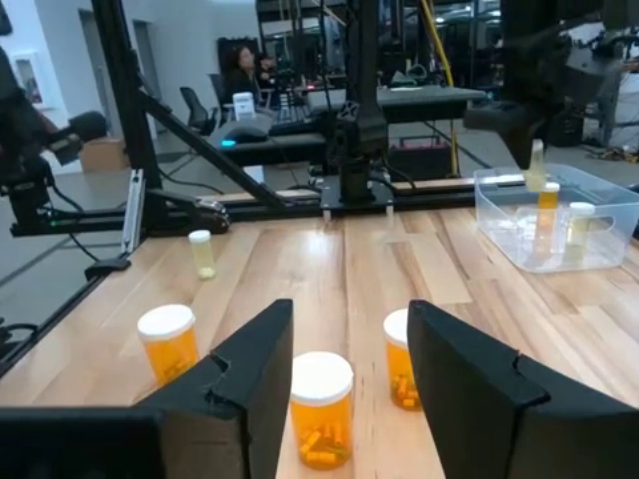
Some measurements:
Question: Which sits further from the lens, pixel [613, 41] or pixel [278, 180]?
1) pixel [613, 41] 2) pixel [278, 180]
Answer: 2

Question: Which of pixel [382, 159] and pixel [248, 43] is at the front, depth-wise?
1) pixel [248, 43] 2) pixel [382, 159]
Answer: 2

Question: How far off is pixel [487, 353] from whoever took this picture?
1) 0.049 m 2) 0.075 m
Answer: 2

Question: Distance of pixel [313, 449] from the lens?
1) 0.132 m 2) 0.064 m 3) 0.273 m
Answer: 3

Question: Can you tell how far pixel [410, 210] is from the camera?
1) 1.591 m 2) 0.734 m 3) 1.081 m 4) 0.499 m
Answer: 2

